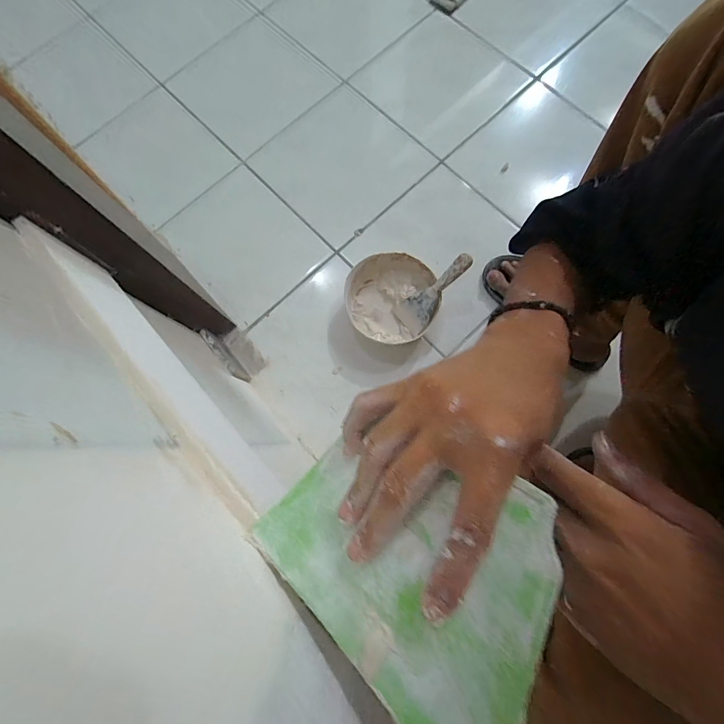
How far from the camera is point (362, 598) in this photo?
0.200 metres

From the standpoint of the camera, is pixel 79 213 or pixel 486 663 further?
pixel 79 213

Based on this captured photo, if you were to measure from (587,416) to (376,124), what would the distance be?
71.6 cm

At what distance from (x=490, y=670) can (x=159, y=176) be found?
1063 mm

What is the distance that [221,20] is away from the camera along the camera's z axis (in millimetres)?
1015

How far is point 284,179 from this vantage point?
2.562 feet

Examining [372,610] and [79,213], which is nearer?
[372,610]

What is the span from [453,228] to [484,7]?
1.846 feet

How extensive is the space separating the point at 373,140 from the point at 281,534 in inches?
31.62

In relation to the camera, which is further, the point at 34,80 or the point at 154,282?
the point at 34,80

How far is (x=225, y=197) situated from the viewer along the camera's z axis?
2.464 ft

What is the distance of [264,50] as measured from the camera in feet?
2.709

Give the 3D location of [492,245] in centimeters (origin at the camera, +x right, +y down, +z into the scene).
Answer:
(25.6, -22.9, 71.2)

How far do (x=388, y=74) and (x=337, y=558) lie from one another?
1.021 metres

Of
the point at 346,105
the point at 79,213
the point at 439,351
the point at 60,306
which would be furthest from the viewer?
the point at 346,105

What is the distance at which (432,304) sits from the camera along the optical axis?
65.0cm

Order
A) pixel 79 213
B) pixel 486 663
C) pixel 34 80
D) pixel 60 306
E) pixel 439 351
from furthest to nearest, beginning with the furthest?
pixel 34 80 → pixel 439 351 → pixel 79 213 → pixel 60 306 → pixel 486 663

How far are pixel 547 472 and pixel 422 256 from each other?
0.586m

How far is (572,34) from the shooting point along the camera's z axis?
937 mm

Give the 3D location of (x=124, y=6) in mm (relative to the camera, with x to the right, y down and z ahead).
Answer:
(-677, -1012, 1034)

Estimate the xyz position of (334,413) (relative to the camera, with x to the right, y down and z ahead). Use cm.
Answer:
(-4.9, 9.3, 65.0)

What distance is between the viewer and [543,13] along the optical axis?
0.886 meters

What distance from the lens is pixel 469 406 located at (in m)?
0.181
